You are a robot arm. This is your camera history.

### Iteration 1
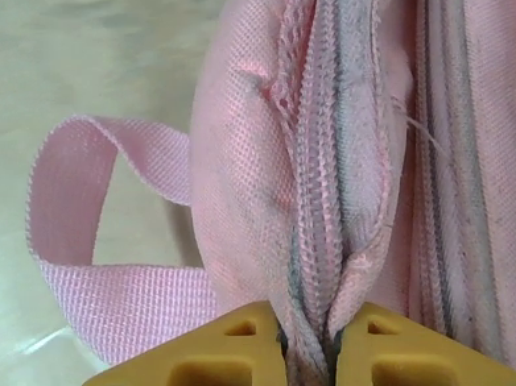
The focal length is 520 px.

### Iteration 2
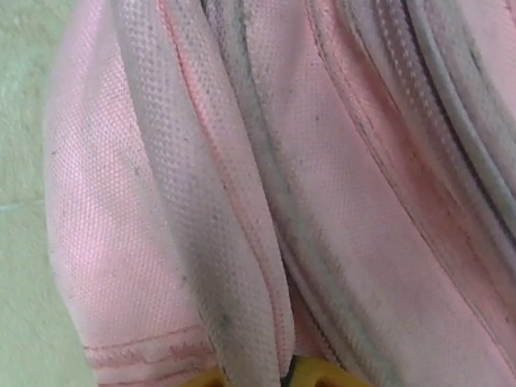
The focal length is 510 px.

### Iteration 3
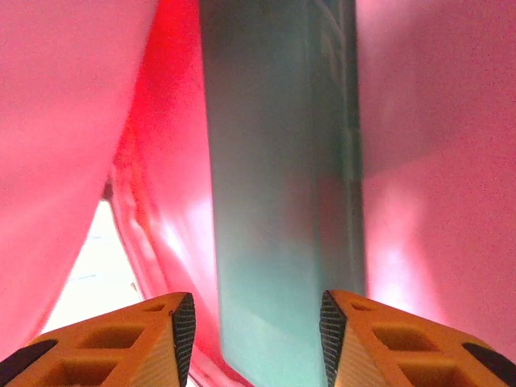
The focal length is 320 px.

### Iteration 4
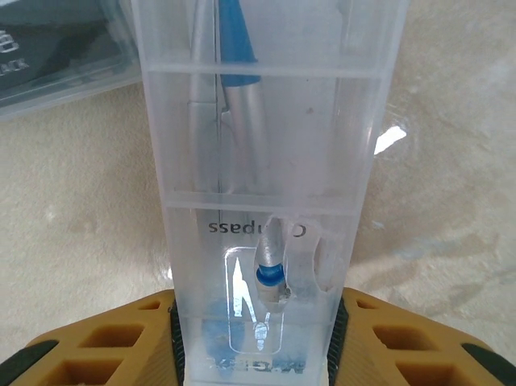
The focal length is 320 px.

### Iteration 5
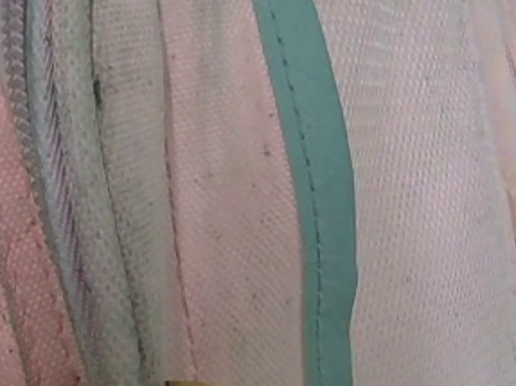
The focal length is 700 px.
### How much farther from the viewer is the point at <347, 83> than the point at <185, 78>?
around 2.6 cm

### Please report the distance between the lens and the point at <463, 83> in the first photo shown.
around 12.0 cm

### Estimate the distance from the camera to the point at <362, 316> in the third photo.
around 7.4 cm

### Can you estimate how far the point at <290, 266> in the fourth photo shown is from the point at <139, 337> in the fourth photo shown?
around 3.7 cm

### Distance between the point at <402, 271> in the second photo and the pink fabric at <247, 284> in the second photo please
around 6.5 cm

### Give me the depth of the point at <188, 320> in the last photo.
around 11.2 cm

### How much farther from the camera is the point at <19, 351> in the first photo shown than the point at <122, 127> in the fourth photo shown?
10.1 cm

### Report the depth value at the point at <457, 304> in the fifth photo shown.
around 15.9 cm

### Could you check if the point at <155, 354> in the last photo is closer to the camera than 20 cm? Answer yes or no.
yes

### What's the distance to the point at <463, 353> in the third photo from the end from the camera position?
around 6.0 cm

